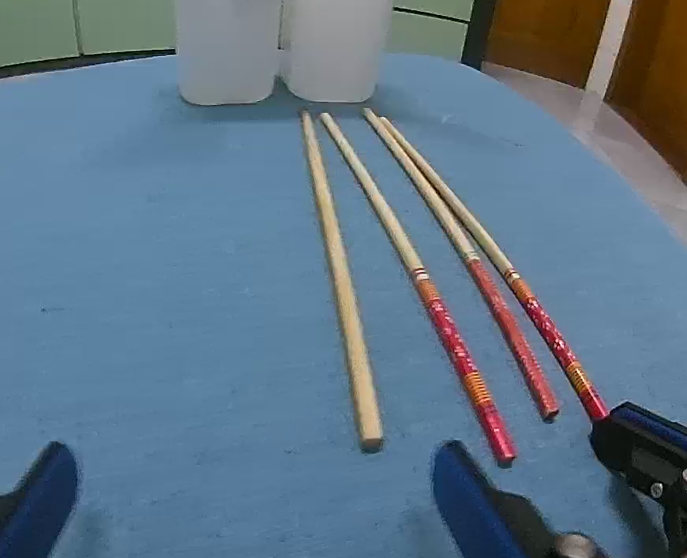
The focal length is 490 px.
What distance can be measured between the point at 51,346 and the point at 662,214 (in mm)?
1896

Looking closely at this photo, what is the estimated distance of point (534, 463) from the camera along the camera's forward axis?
0.150 m

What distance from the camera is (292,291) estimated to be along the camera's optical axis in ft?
0.622

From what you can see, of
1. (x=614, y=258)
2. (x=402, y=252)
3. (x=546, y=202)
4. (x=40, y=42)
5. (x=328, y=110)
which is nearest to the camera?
(x=402, y=252)

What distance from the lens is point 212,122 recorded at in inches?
11.31

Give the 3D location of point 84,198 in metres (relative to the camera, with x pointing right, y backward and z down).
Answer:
(-0.127, -0.216, -0.043)

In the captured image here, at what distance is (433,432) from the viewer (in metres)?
0.153

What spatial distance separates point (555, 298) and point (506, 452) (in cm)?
9.5

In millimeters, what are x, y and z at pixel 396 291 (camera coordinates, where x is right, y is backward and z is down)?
(22, -199, 5)

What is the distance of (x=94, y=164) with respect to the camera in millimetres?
238

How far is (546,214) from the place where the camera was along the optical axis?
26.9 centimetres

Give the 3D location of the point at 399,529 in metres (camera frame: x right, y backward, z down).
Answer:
(0.019, -0.127, 0.072)

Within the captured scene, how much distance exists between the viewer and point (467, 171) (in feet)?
0.943

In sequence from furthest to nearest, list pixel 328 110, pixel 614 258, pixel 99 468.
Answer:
pixel 328 110 > pixel 614 258 > pixel 99 468

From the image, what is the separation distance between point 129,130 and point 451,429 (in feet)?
0.813

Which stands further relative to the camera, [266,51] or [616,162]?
[616,162]

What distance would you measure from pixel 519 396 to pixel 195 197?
0.170 metres

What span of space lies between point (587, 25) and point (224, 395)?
116.35 inches

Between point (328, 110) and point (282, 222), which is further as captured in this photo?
point (328, 110)

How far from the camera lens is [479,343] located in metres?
0.186

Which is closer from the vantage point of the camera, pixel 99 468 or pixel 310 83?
pixel 99 468

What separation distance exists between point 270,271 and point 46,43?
6.910ft

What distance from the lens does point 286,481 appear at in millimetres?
133
